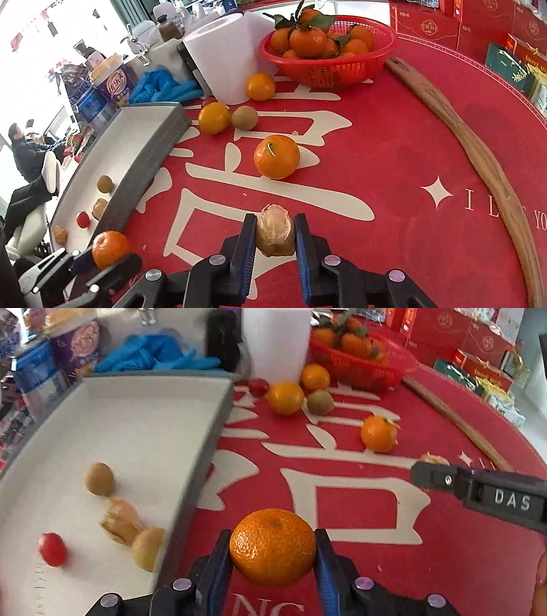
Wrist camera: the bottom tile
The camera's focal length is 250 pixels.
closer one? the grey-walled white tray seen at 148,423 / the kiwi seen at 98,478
the kiwi

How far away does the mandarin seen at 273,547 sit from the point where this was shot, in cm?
~9.3 cm

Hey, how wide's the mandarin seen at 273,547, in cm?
~3.7 cm

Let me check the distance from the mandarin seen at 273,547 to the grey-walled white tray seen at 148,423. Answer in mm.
~199 mm

